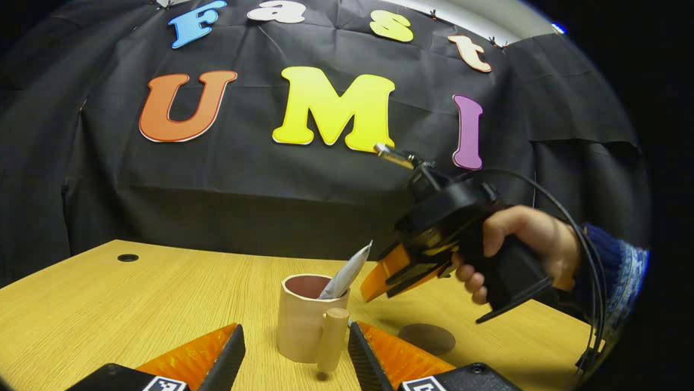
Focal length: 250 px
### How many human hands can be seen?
One human hand can be seen.

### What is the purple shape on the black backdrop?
The letter I

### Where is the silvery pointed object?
It is sticking out of the pinkish cup on the table.

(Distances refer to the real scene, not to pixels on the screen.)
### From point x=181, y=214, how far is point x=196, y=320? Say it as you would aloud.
three hundred ninety-nine millimetres

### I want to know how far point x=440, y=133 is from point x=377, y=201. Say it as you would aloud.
three hundred nineteen millimetres

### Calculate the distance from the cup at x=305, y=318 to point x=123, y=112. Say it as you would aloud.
seven hundred ninety-three millimetres

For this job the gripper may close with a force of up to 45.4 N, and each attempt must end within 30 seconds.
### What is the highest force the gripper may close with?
The gripper may close with a force of up to 45.4 N.

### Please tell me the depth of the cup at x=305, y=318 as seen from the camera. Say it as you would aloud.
one hundred ninety-four millimetres

